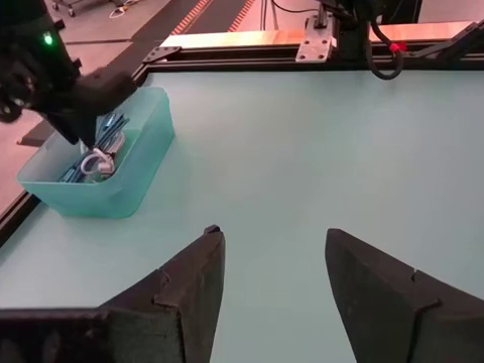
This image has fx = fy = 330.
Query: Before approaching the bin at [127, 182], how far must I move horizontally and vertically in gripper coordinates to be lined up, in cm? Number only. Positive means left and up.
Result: [+14.4, -6.6]
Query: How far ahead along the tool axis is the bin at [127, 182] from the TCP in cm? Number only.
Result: 24.4
